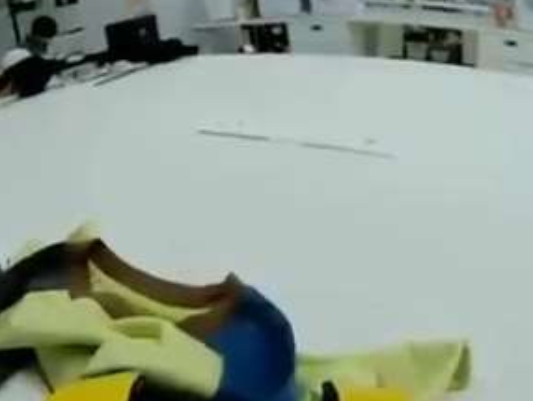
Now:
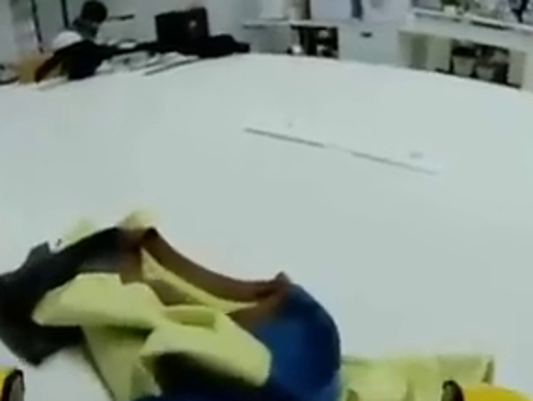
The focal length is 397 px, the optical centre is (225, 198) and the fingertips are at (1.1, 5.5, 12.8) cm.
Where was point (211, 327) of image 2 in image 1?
[157, 338]
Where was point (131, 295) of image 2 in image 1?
[79, 311]
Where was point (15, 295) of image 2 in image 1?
out of view
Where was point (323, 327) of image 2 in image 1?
[277, 327]
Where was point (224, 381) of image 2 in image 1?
[173, 395]
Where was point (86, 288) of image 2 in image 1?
[34, 307]
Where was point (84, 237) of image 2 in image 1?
[30, 255]
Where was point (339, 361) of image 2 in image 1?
[295, 362]
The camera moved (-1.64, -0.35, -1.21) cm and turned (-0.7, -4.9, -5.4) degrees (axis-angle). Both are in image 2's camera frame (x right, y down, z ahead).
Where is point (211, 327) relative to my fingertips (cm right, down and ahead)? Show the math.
In image 1: (157, 338)
Lens distortion: too large to triangulate
Depth ≈ 20.5 cm
Right of the camera ≈ -0.7 cm
Down from the camera ≈ 6.9 cm
Offset = (right, down, depth) - fingertips = (-0.7, 6.9, 20.5) - (1.1, 5.5, 12.8) = (-1.8, 1.4, 7.7) cm
Between the fingers? no
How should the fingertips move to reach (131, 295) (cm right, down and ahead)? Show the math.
In image 1: (79, 311)
Lens distortion: too large to triangulate
Depth ≈ 25.2 cm
Right of the camera ≈ -6.2 cm
Down from the camera ≈ 6.4 cm
Offset = (right, down, depth) - fingertips = (-6.2, 6.4, 25.2) - (1.1, 5.5, 12.8) = (-7.3, 0.9, 12.4) cm
Between the fingers? no
